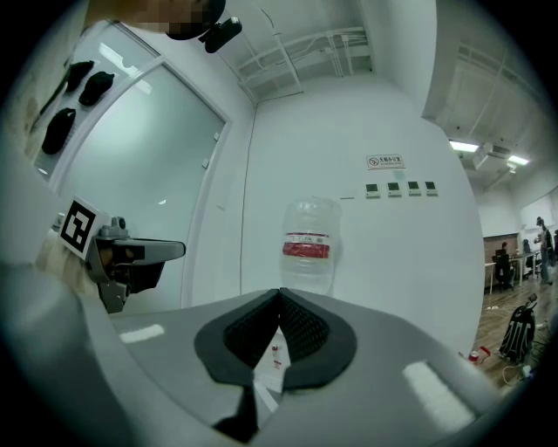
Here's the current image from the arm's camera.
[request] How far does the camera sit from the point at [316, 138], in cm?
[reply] 97 cm.
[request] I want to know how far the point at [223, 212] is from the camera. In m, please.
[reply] 1.16 m.
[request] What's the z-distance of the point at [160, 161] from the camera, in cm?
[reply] 70 cm.
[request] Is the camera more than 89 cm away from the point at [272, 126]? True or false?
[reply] True.
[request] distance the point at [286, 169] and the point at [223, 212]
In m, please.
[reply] 0.67 m.
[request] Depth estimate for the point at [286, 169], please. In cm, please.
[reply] 101 cm.
